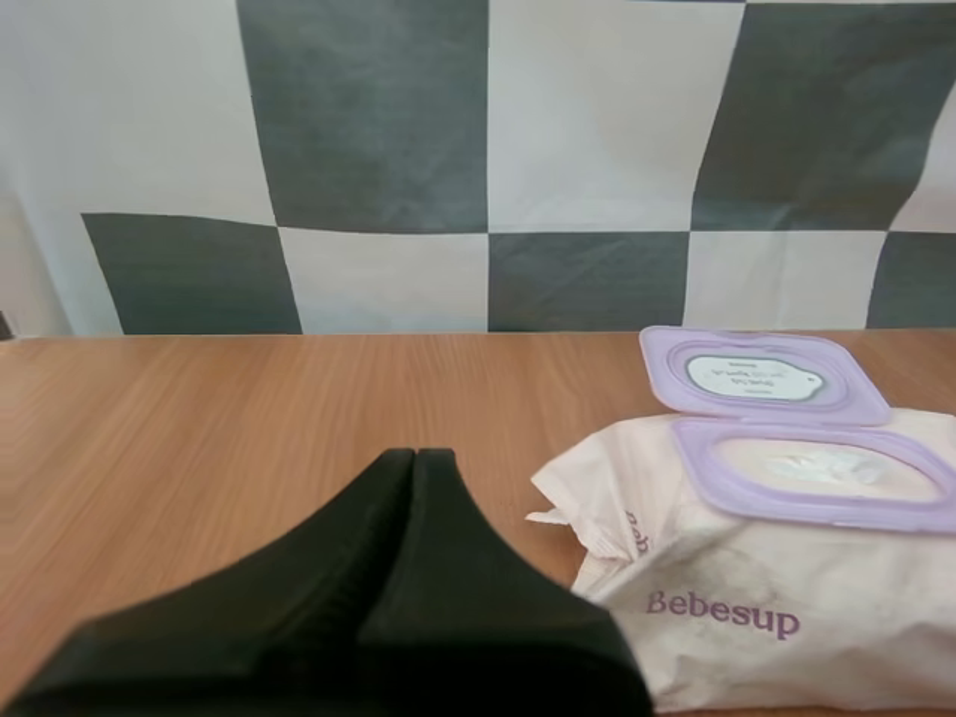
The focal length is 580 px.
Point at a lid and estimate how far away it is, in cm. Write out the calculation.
Position in the image: (752, 377)
Opposite edges: (649, 369), (874, 385)
Size in pixels = sqrt((874 - 649)^2 + (385 - 369)^2) = 226 px
Actual size ≈ 11.0 cm
Depth = focal length * actual size / size in pixels = 580 * 11.0 / 226 = 28.2 cm
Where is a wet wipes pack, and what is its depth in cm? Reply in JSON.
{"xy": [768, 538], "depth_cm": 19.6}
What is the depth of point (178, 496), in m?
0.315
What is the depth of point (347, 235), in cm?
42.9
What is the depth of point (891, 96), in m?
0.385
